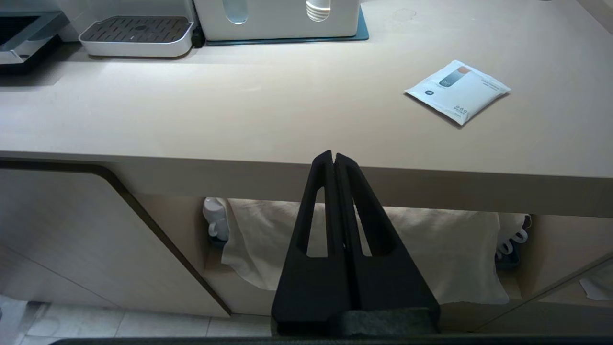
- Is the white sachet seen at <457, 89> or is the spot at pixel <457, 162> the farther one from the camera?
- That's the white sachet seen at <457, 89>.
- Okay, the spot at pixel <439, 143> versus the spot at pixel <201, 21>: which one's closer to the camera?
- The spot at pixel <439, 143>.
- Depth of the counter seen at <239, 119> from the viewer in millimeters?
- Looks like 441 mm.
- Compare the depth of the spot at pixel <402, 145> and the spot at pixel <556, 226>. Which is farther?
- The spot at pixel <556, 226> sits farther back.
